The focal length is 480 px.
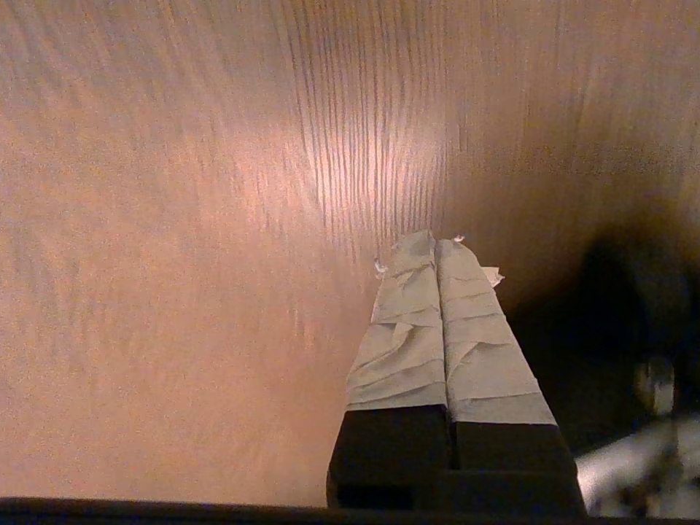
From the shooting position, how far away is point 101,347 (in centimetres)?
52.6

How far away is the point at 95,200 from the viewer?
41.0 centimetres

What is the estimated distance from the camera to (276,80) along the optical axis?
1.226 ft

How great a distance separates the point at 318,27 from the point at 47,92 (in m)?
0.196

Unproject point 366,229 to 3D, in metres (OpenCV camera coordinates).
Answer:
(0.018, -0.034, 0.491)

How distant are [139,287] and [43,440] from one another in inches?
11.79

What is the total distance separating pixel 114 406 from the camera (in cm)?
60.2

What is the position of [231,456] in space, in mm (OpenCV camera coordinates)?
(-181, 300, 741)

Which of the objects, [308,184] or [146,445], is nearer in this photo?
[308,184]

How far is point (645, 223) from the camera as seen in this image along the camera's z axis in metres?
0.574

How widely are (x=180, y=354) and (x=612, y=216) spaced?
540mm

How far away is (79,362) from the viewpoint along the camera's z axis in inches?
21.07

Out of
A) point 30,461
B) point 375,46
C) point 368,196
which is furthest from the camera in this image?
point 30,461

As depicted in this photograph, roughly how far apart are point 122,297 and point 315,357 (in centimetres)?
24.0

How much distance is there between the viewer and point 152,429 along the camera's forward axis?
2.136ft

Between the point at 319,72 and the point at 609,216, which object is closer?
the point at 319,72

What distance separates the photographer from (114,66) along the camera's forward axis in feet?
1.134

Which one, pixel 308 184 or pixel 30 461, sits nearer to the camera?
pixel 308 184

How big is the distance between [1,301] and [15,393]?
0.488 ft

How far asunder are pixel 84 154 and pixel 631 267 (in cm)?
54.9

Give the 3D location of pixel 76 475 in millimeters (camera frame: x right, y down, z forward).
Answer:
(-382, 300, 689)

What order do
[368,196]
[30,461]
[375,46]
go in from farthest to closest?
1. [30,461]
2. [368,196]
3. [375,46]

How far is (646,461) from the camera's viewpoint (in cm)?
39.8
